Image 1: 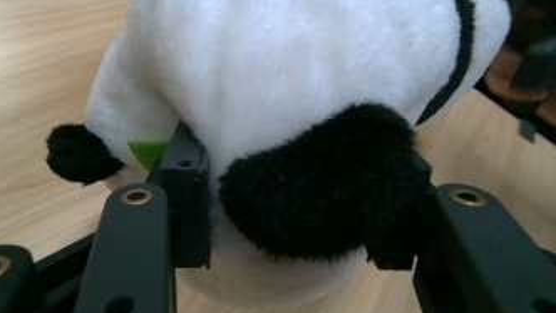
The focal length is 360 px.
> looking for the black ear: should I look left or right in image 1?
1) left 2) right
1)
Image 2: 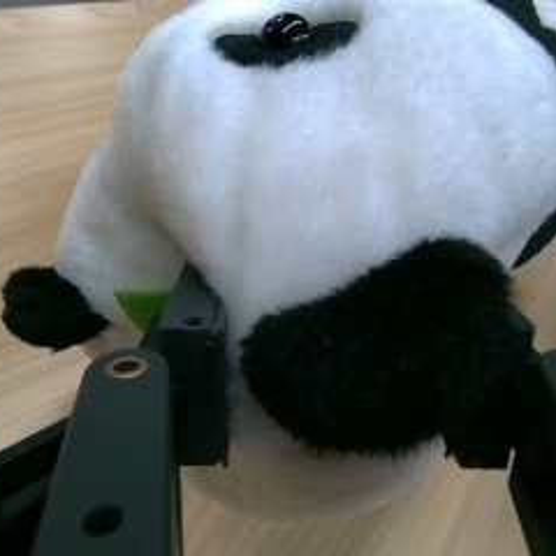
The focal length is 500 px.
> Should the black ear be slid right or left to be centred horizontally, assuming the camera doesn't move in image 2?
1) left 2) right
2)
